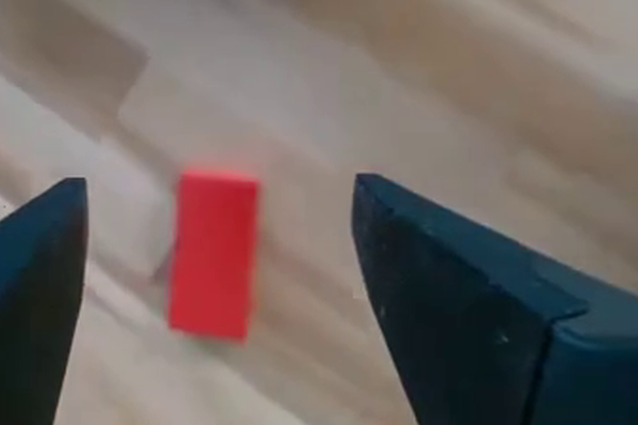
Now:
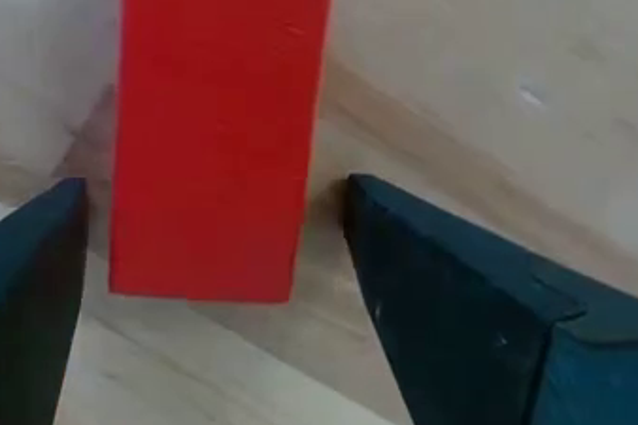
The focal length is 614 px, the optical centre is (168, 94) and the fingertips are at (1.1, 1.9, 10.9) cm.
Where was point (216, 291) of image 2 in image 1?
[213, 331]
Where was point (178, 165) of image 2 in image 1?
[198, 272]
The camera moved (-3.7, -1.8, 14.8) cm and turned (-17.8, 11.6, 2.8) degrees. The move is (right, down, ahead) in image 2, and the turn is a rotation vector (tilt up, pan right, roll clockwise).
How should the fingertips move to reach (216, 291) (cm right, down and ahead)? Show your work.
Same point in image 1: (213, 331)
Lens distortion: small
With the camera's turn undone = (213, 331) rotated by (17.8, -11.6, -2.8) degrees = (95, 130)
Parallax in y = 130 - 291 = -161 px
Pixels from centre = 130 - 94 = 36 px
Depth = (focal length × move down - pixels from centre × move ahead) / parallax = (614 × (-1.8) - 36 × 14.8) / (-161) = (-1105.2 - 532.8) / (-161) = -1638 / (-161) = 10.2 cm
Right of the camera = (x - centre x) × depth / focal length = (216 - 168) × 10.2 / 614 = 0.8 cm
Down from the camera = (y - centre y) × depth / focal length = (291 - 94) × 10.2 / 614 = 3.3 cm
Offset = (right, down, depth) - fingertips = (0.8, 3.3, 10.2) - (1.1, 1.9, 10.9) = (-0.3, 1.4, -0.7) cm
Would the fingertips close on that exact spot? maybe
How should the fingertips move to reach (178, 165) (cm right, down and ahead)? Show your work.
Same point in image 1: (198, 272)
Lens distortion: small
With the camera's turn undone = (198, 272) rotated by (17.8, -11.6, -2.8) degrees = (77, 78)
Parallax in x = 77 - 178 = -101 px
Pixels from centre = 77 - 168 = -91 px
Depth = (focal length × move right - pixels from centre × move ahead) / parallax = (614 × (-3.7) - (-91) × 14.8) / (-101) = (-2271.8 - (-1346.8)) / (-101) = -925 / (-101) = 9.2 cm
Right of the camera = (x - centre x) × depth / focal length = (178 - 168) × 9.2 / 614 = 0.1 cm
Down from the camera = (y - centre y) × depth / focal length = (165 - 94) × 9.2 / 614 = 1.1 cm
Offset = (right, down, depth) - fingertips = (0.1, 1.1, 9.2) - (1.1, 1.9, 10.9) = (-1.0, -0.8, -1.7) cm
Would the fingertips close on that exact spot? maybe
